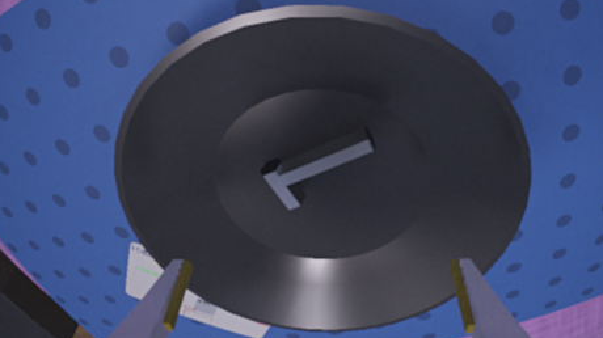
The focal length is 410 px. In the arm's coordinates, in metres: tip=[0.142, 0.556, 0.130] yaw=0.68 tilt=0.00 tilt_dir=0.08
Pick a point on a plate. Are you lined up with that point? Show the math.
Plate: pixel (351, 212)
Going straight down, the gripper lands at: (321, 202)
Gap right in the picture ≈ 0.012 m
Gap up in the picture ≈ -0.006 m
Picture right, in the arm's axes = (cos(yaw), sin(yaw)) = (cos(0.68), sin(0.68)) = (0.778, 0.629)
Picture up, in the arm's axes = (-sin(yaw), cos(yaw)) = (-0.629, 0.778)
Move = gap right × picture right + gap up × picture up = 0.012 × (0.778, 0.629) + (-0.006) × (-0.629, 0.778) = (0.013, 0.003) m
Goal = tip + move = (0.142, 0.556) + (0.013, 0.003) = (0.155, 0.559) m
Distance to move = √(0.013² + 0.003²) = 0.013 m
Lined up (within 0.02 m)? 0.013 < 0.02, so yes
